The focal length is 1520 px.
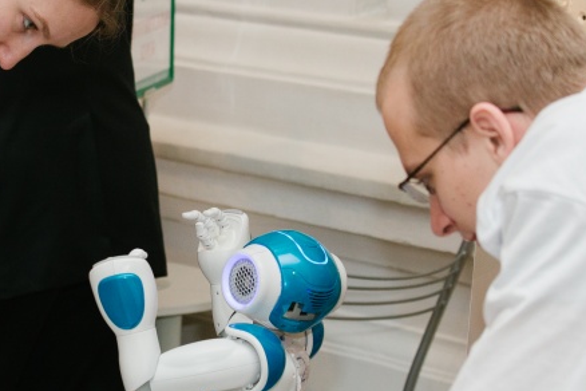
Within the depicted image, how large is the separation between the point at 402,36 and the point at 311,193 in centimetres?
186

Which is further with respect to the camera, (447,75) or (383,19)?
(383,19)

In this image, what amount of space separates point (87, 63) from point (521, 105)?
1397 millimetres

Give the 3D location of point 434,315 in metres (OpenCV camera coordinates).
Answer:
(0.25, 0.22, 2.79)

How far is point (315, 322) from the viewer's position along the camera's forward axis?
1840 millimetres

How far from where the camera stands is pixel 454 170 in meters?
1.27

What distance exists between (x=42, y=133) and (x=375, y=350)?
96cm

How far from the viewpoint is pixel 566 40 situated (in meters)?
1.24

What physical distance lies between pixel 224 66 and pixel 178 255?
1.45 feet

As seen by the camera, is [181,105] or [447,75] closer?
[447,75]

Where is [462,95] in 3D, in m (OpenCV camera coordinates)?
(0.13, -0.08, 1.23)

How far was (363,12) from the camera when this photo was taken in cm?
314

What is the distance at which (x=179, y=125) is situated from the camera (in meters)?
3.41

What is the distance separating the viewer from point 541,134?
114cm

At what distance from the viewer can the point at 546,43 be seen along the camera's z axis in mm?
1235

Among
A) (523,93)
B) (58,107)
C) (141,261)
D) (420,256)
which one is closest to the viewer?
(523,93)

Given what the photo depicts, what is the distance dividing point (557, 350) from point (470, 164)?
8.0 inches

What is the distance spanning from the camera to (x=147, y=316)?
1.75m

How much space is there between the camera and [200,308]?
2804 mm

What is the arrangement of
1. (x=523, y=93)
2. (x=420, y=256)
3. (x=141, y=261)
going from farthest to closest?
1. (x=420, y=256)
2. (x=141, y=261)
3. (x=523, y=93)

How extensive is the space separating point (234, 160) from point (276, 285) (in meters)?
1.47

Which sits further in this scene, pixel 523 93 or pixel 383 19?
pixel 383 19

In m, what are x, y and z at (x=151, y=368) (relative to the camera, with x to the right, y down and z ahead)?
(-0.16, 0.20, 1.75)
